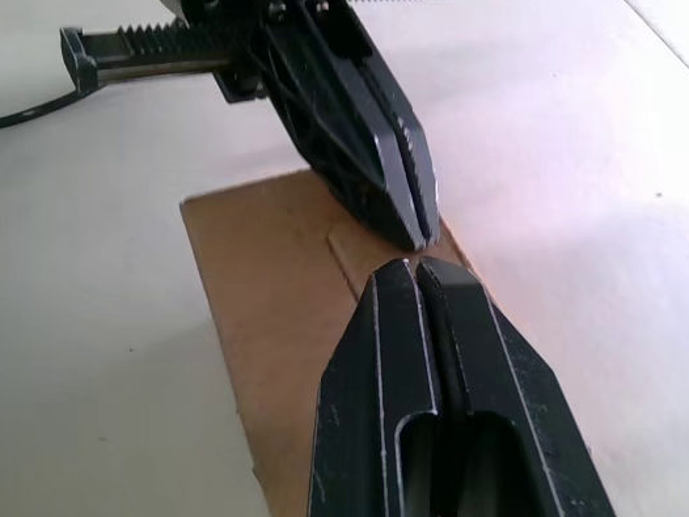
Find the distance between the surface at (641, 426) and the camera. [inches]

The camera is 6.2 inches from the surface at (641, 426).

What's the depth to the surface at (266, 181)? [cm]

It's roughly 15.0 centimeters from the lens.

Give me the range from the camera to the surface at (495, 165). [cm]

That's 22.6 centimeters.

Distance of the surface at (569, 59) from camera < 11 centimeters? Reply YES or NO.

NO.

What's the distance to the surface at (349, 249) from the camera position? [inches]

Its depth is about 5.2 inches.

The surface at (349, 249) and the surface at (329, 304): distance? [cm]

Approximately 1.6 centimeters.

